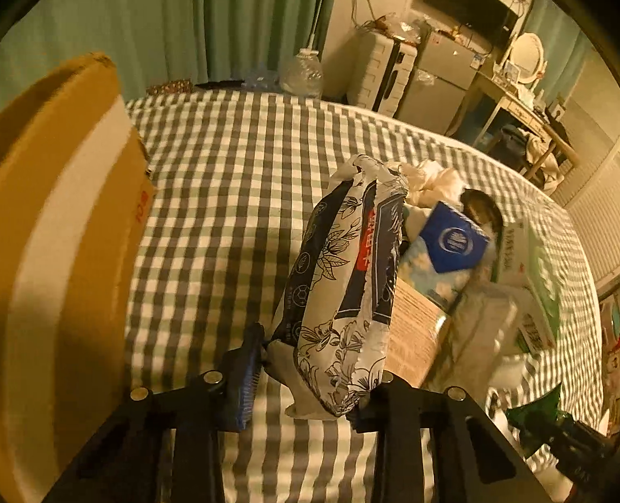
Question: Which of the surface at [324, 477] and the surface at [272, 222] is the camera farther from?
Answer: the surface at [272, 222]

Question: Is the distance from the camera to the surface at [119, 306] greater than the distance to the surface at [337, 370]? Return a boolean.
Answer: true

Question: For this image, is the camera closer to the surface at [109, 403] or not, when compared with the surface at [274, 73]? Return a boolean.
Answer: true

